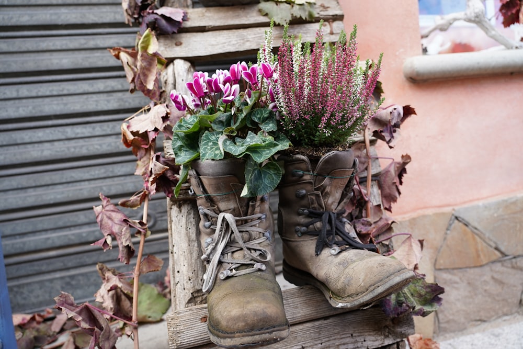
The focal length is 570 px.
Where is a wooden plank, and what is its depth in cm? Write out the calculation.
Position in the image: (235, 41)
Edges: (158, 51), (343, 29)
Apparent span = sqrt((343 - 158)^2 + (51 - 29)^2) = 186 px
True span: about 43.5 cm
Distance from the camera = focal length * true span / apparent span = 570 * 43.5 / 186 = 133.3 cm
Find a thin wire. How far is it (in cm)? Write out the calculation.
Position in the image: (324, 175)
Edges: (294, 171), (353, 176)
Apparent span = sqrt((353 - 294)^2 + (176 - 171)^2) = 59 px
True span: about 11.2 cm
Distance from the camera = focal length * true span / apparent span = 570 * 11.2 / 59 = 108.2 cm
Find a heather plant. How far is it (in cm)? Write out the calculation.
Position in the image: (323, 90)
Edges: (321, 26), (323, 147)
Apparent span = sqrt((323 - 321)^2 + (147 - 26)^2) = 121 px
True span: about 22.3 cm
Distance from the camera = focal length * true span / apparent span = 570 * 22.3 / 121 = 105.0 cm
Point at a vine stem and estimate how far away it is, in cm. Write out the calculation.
Position in the image: (367, 171)
Edges: (366, 126), (368, 217)
Apparent span = sqrt((368 - 366)^2 + (217 - 126)^2) = 91 px
True span: about 21.1 cm
Distance from the camera = focal length * true span / apparent span = 570 * 21.1 / 91 = 132.2 cm
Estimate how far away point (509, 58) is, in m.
1.66
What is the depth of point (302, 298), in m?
1.11
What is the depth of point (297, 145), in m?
1.11
